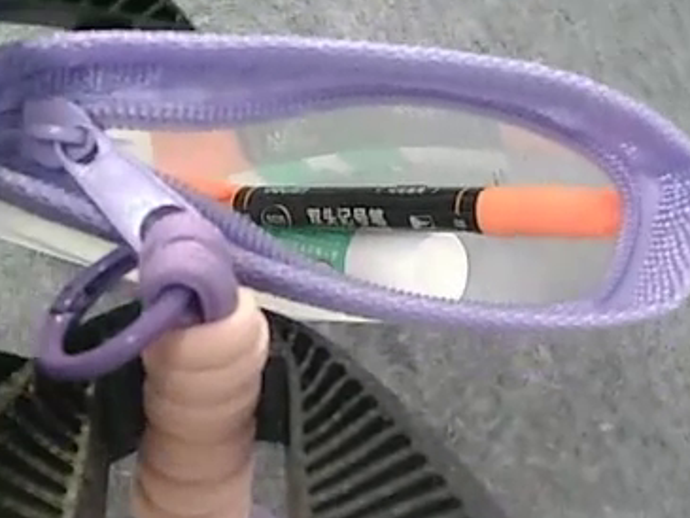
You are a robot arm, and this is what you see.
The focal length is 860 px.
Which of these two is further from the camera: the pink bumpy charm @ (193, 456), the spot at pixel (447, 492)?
That would be the pink bumpy charm @ (193, 456).
